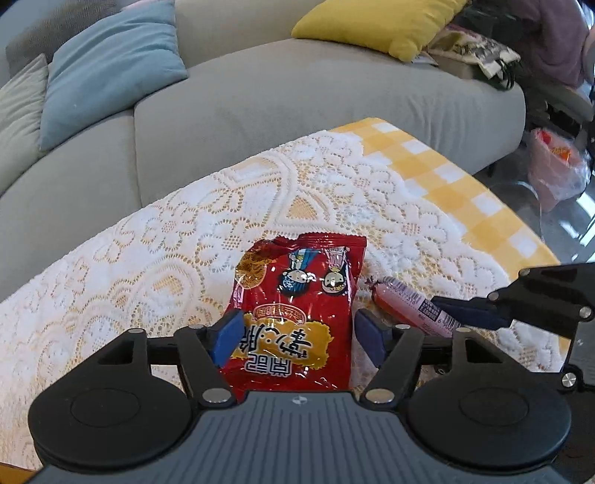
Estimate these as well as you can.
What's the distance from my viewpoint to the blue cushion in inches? 16.9 in
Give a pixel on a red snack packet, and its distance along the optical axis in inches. <297, 317>, 6.0 in
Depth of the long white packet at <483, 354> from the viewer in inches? I can't answer that: there isn't a long white packet in the photo.
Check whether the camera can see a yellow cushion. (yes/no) yes
